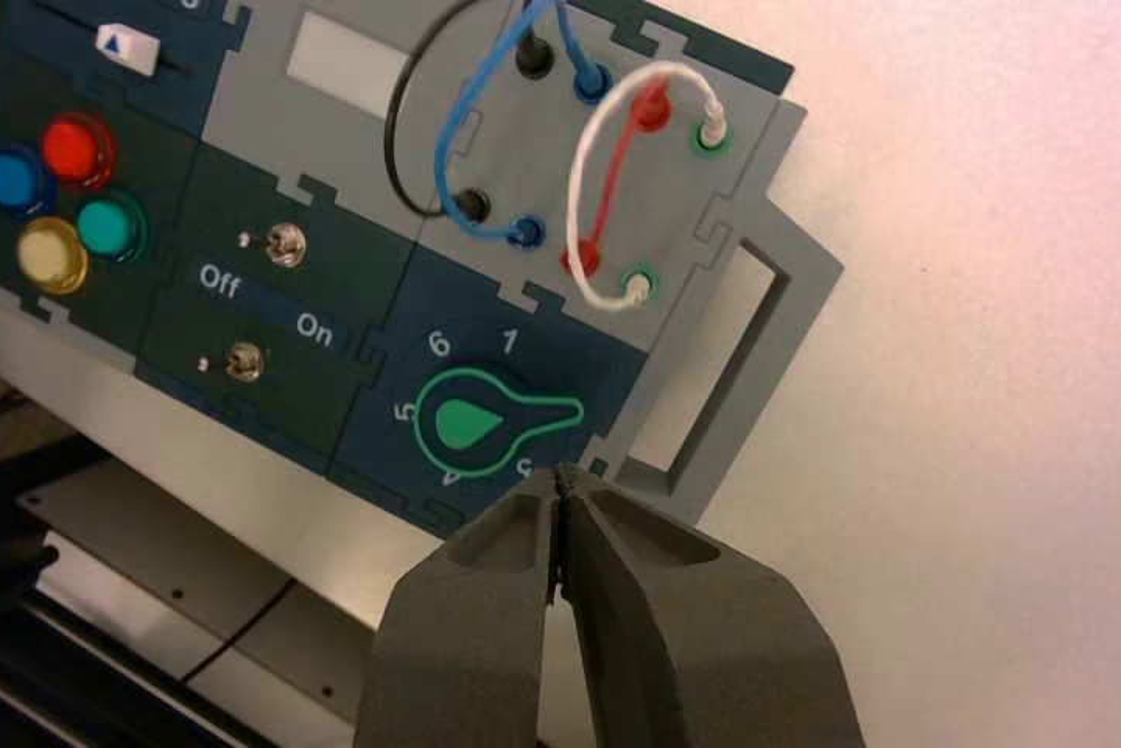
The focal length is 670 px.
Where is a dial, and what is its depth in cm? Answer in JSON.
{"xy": [484, 421], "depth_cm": 24.9}
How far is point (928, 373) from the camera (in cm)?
31.1
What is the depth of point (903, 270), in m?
0.30
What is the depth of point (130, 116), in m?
0.27
